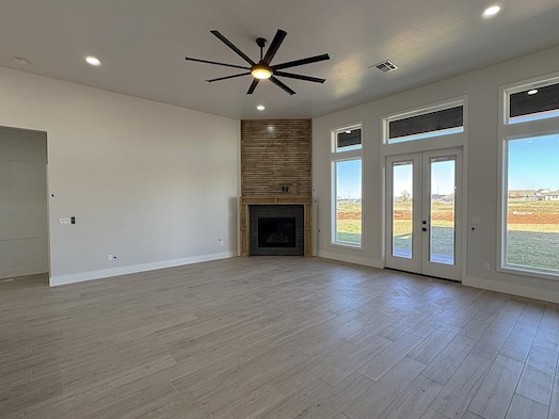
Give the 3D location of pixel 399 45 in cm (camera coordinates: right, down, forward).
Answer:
(162, -221, 363)

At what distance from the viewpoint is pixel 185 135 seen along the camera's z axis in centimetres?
664

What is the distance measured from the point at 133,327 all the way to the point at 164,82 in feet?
13.2

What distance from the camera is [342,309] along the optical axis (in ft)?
12.0

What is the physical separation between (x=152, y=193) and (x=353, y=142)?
467cm

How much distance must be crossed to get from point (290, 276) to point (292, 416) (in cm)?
345

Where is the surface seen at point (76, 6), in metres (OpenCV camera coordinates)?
(-2.17, -2.18, 3.16)

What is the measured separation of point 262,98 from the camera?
19.0 ft

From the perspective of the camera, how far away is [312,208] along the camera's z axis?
7.31 m

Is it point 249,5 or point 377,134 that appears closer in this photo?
point 249,5

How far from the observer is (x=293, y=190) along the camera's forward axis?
7450mm

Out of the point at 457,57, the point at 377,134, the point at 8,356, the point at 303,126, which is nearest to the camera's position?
the point at 8,356

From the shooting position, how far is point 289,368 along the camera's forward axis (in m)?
2.43

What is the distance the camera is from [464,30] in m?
3.25

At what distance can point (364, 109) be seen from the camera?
6.09 metres

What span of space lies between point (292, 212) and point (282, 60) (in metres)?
4.04

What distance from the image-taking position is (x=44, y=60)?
4.40 meters

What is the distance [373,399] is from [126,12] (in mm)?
4450

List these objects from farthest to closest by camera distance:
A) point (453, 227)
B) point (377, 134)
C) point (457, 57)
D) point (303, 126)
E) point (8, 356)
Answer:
point (303, 126) > point (377, 134) > point (453, 227) > point (457, 57) > point (8, 356)

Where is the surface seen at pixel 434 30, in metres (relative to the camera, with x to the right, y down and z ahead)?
(1.90, -2.19, 3.27)

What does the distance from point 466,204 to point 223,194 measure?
17.7ft

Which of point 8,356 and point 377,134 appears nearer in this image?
point 8,356

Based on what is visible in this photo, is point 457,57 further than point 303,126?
No
